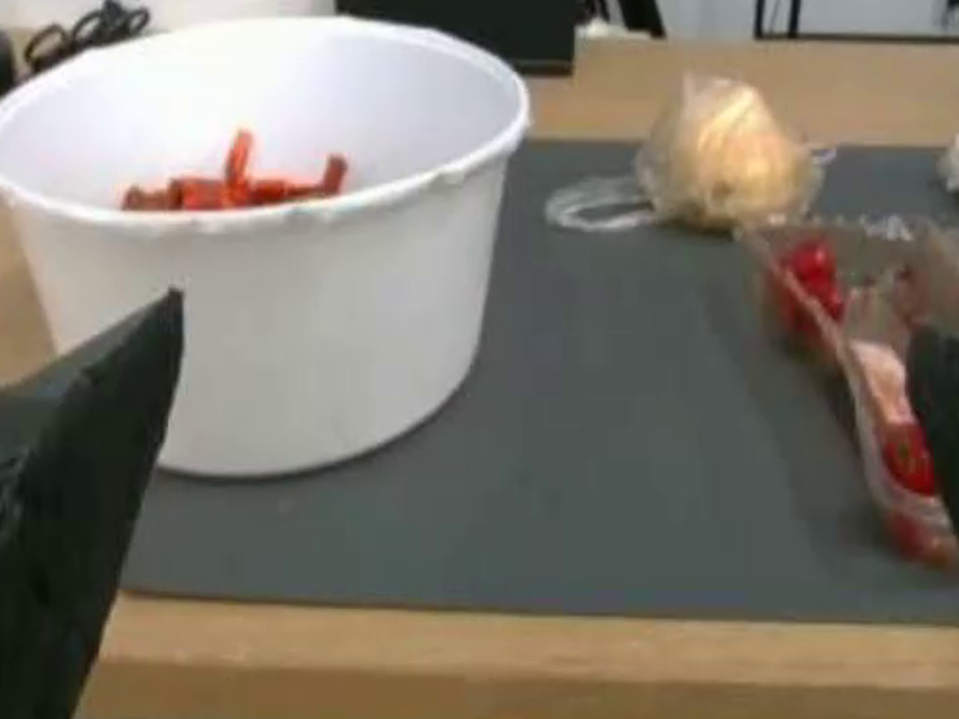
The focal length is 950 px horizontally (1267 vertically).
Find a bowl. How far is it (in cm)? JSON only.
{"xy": [260, 232], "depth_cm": 31.6}
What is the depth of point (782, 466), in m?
0.379
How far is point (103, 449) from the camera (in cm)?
10.4
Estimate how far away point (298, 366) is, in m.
0.345
